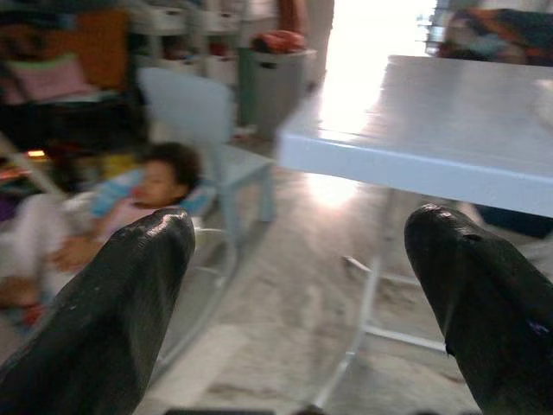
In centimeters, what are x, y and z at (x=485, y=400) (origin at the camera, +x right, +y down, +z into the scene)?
(4.1, 3.8, 7.0)

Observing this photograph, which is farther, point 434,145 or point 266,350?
point 266,350

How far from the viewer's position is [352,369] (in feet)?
3.046

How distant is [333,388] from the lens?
87.8 cm

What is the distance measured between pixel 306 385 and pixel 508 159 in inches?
29.18

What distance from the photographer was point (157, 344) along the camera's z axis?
8.1cm

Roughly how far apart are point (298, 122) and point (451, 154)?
0.175m

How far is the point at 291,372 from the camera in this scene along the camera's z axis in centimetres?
91.5

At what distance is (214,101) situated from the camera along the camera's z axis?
96.8cm

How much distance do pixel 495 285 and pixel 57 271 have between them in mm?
939

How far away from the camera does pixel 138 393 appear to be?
7.2cm

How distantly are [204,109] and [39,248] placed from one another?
0.555 meters

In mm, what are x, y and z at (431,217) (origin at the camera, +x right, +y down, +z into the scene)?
(39, 3, 91)

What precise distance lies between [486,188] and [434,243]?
1.028 feet

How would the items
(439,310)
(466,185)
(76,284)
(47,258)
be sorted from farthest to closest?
(47,258) → (466,185) → (439,310) → (76,284)

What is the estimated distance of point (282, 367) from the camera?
0.928 m

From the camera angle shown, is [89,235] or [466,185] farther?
[89,235]

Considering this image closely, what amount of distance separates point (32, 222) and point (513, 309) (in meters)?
1.037

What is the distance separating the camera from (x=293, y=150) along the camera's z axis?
39.2 centimetres

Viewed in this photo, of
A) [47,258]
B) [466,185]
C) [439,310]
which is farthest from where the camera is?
[47,258]

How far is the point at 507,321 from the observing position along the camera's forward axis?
6.2cm

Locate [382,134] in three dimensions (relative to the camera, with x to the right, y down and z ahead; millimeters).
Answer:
(120, -85, 410)
